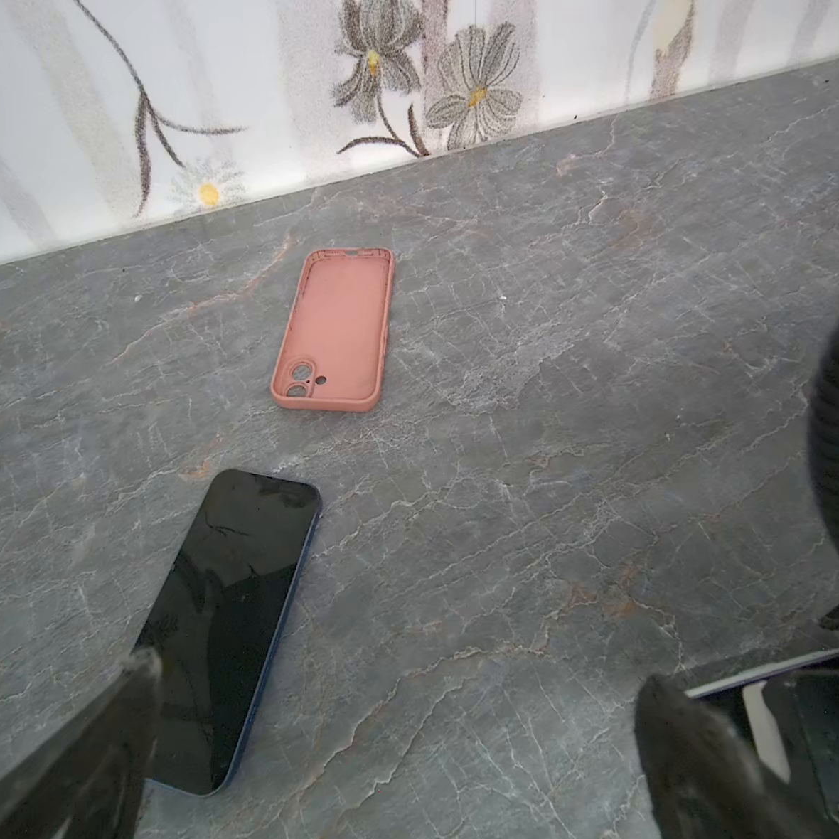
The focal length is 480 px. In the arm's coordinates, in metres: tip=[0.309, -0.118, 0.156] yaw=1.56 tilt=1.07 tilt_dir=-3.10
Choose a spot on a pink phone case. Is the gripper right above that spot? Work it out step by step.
Pink phone case: pixel (330, 365)
Going straight down, the gripper lands at: (420, 739)
Offset right in the picture: about -0.056 m
Offset up in the picture: about 0.212 m
Picture right, in the arm's axes = (cos(yaw), sin(yaw)) = (cos(1.56), sin(1.56)) = (0.011, 1.000)
Picture up, in the arm's axes = (-sin(yaw), cos(yaw)) = (-1.000, 0.011)
Move = offset right * picture right + offset up * picture up = -0.056 * (0.011, 1.000) + 0.212 * (-1.000, 0.011) = (-0.213, -0.054) m
Goal = tip + move = (0.309, -0.118) + (-0.213, -0.054) = (0.096, -0.172) m
Distance to move = sqrt((-0.213)^2 + (-0.054)^2) = 0.220 m
Lined up (within 0.02 m)? 0.220 >= 0.02, so no
